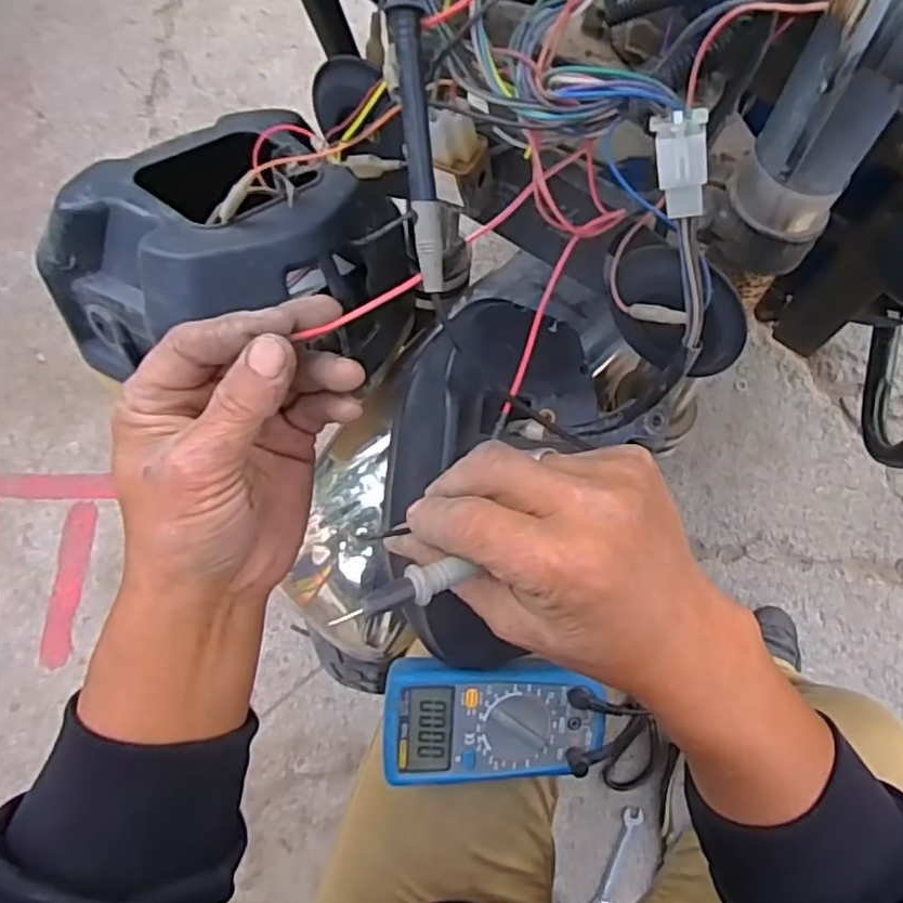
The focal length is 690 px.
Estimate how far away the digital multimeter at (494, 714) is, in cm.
42.0
